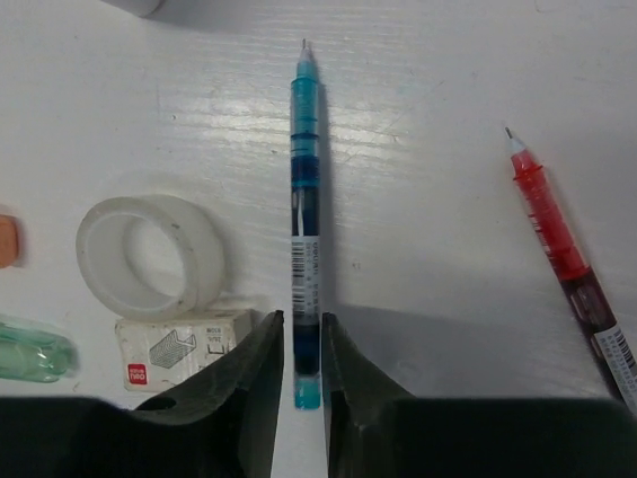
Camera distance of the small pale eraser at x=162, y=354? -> It's about 6.7 in away.
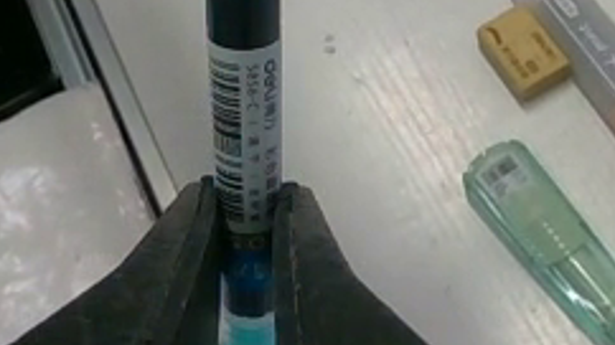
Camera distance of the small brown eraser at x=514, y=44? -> It's about 15.1 in away.
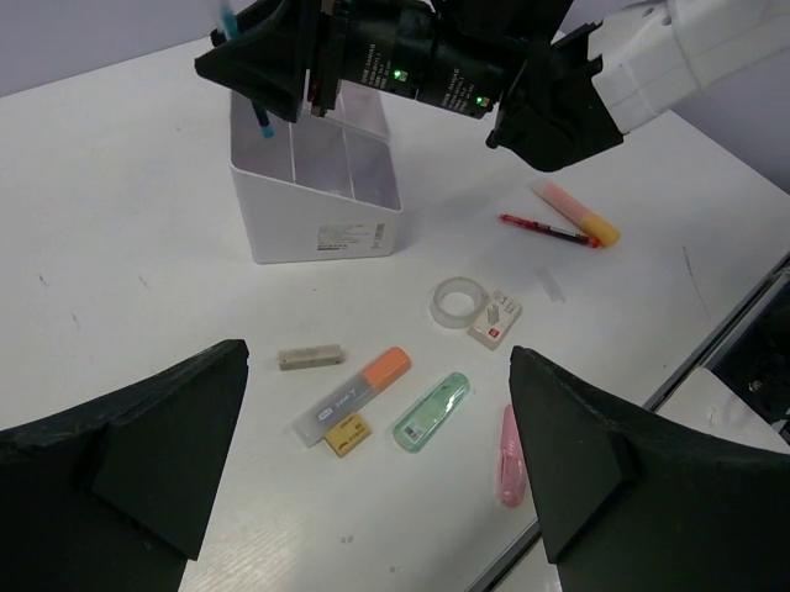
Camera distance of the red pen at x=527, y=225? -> It's about 21.4 in away.
